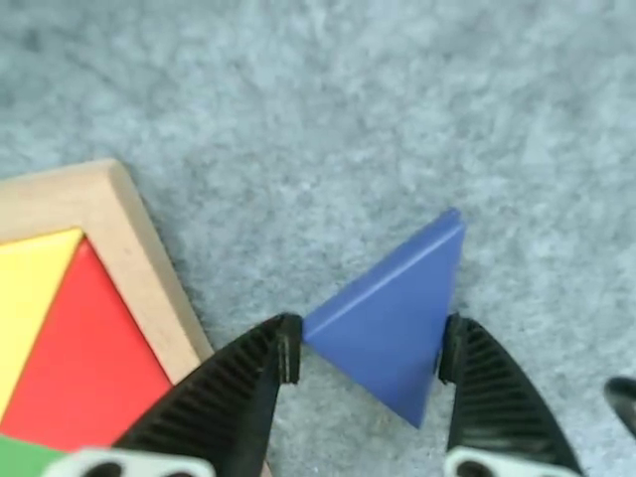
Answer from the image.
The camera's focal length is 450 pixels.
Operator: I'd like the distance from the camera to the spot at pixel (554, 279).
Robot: ~11.1 cm
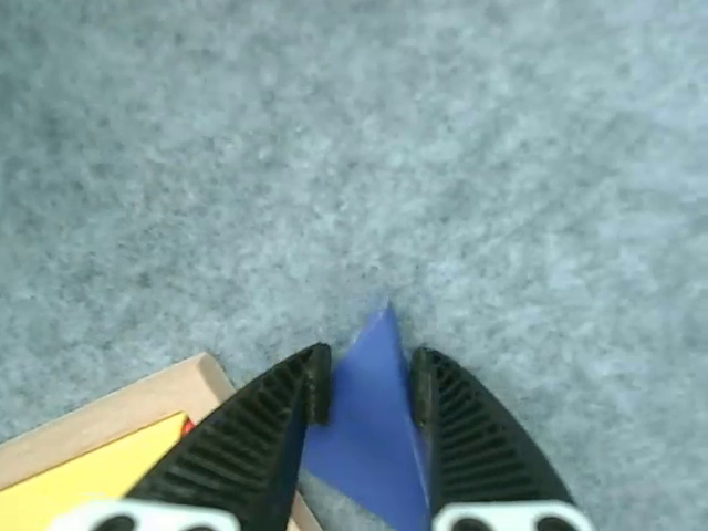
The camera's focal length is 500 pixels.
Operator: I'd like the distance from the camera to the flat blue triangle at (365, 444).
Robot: ~11.9 cm
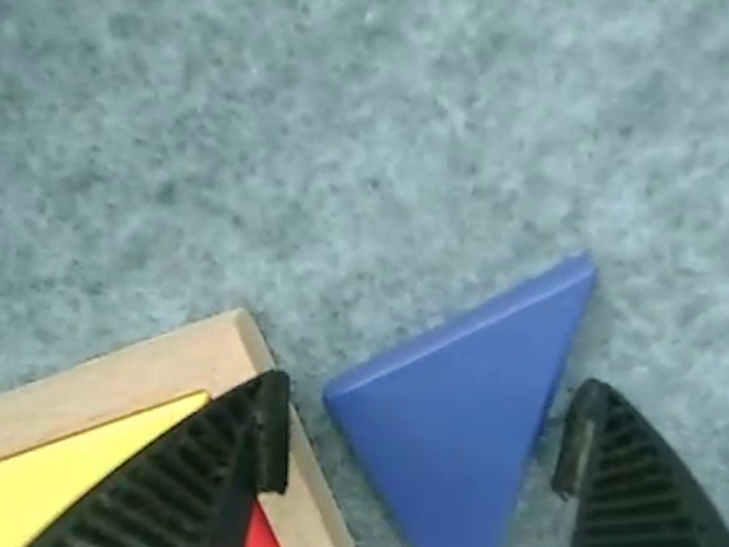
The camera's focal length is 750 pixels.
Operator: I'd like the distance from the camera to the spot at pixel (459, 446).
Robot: ~11.7 cm
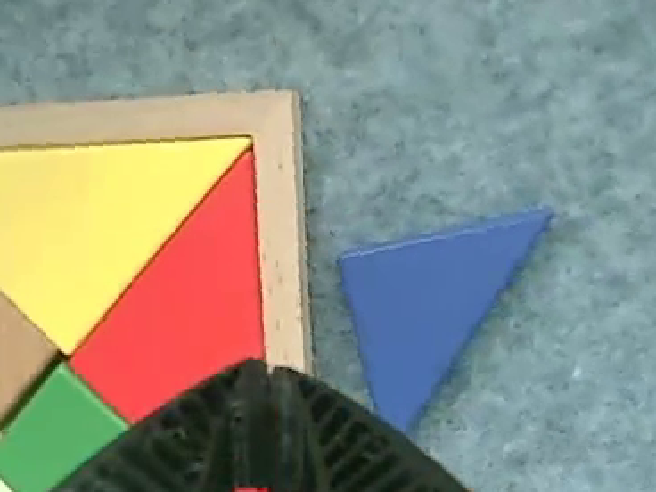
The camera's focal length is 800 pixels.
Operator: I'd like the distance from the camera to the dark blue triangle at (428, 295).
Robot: ~17.4 cm
